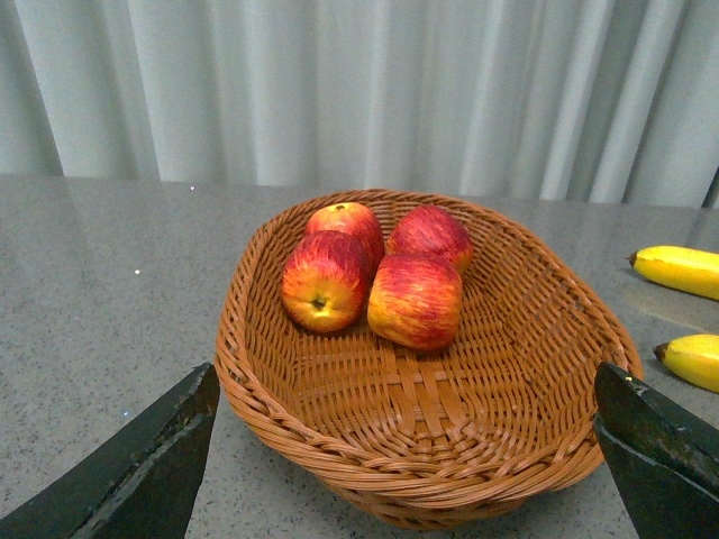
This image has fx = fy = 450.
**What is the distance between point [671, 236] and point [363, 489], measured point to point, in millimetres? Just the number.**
571

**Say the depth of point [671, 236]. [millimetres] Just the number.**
562

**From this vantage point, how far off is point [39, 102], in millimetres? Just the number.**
654

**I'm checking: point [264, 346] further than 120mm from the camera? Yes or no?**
Yes

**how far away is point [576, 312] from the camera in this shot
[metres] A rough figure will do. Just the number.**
0.29

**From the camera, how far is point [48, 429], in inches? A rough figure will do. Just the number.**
10

